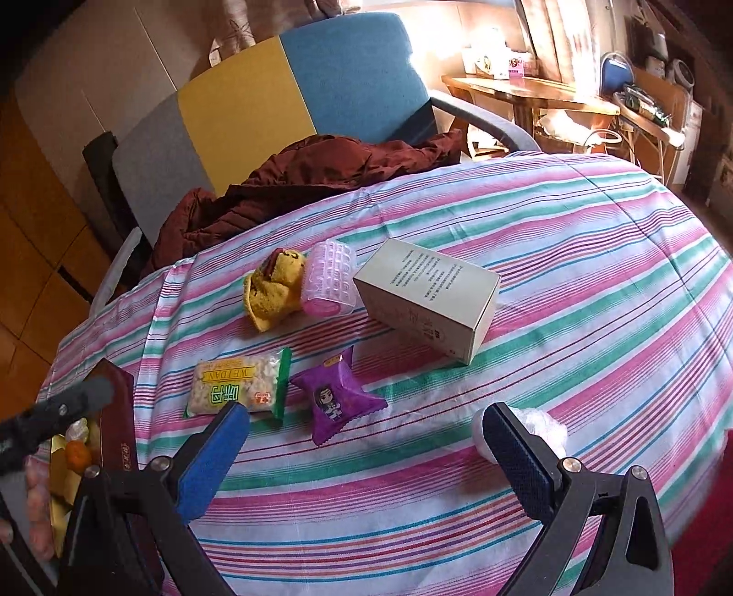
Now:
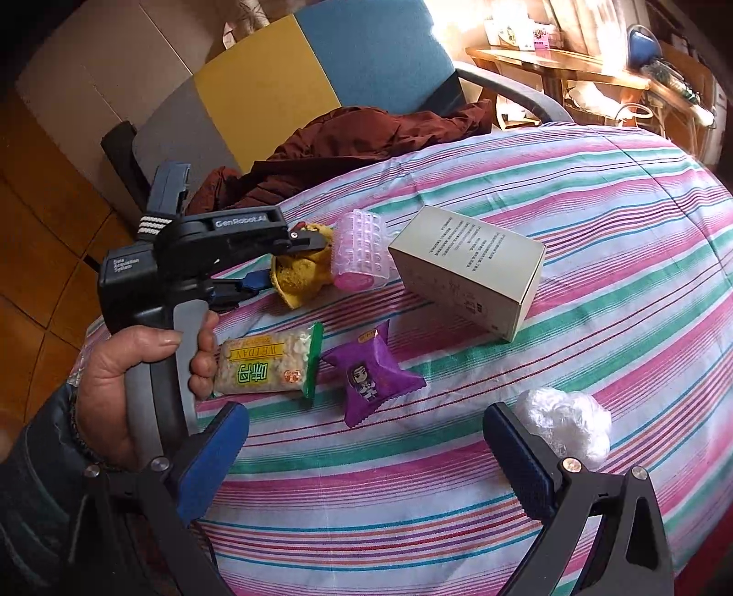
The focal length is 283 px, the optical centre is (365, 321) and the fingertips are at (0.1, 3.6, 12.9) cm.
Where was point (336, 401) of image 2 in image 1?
[304, 422]
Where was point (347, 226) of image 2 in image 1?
[318, 255]
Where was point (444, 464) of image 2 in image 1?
[408, 478]
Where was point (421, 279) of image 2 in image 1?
[382, 308]
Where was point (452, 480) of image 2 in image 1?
[416, 493]
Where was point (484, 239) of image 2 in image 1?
[442, 270]
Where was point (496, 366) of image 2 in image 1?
[454, 387]
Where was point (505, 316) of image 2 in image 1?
[461, 342]
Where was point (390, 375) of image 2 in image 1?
[354, 397]
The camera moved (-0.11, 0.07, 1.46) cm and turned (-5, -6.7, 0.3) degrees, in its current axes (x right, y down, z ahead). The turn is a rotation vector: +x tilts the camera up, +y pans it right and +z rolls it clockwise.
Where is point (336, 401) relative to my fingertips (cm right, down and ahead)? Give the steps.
Match in image 1: (304, 422)
Lens distortion: small
With the camera's turn undone = (304, 422) rotated by (5, 6.7, -0.3) degrees = (340, 394)
Disparity in y = 394 - 401 = -7 px, too small to triangulate
Estimated depth ≈ 20.2 cm
Right of the camera ≈ -2.1 cm
Down from the camera ≈ 5.9 cm
From the fingertips = (right, down, depth) - fingertips = (-2.1, 5.9, 20.2) - (0.1, 3.6, 12.9) = (-2.2, 2.3, 7.3) cm
Would closing now pinch that exact spot? no
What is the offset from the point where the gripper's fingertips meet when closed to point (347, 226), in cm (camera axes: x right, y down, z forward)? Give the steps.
Match in image 1: (318, 255)
Lens distortion: small
With the camera's turn undone = (318, 255) rotated by (5, 6.7, -0.3) degrees = (350, 230)
Disparity in y = 230 - 226 = 4 px, too small to triangulate
Estimated depth ≈ 22.9 cm
Right of the camera ≈ -1.5 cm
Down from the camera ≈ -8.0 cm
From the fingertips = (right, down, depth) - fingertips = (-1.5, -8.0, 22.9) - (0.1, 3.6, 12.9) = (-1.6, -11.6, 10.0) cm
Would closing now pinch that exact spot? no
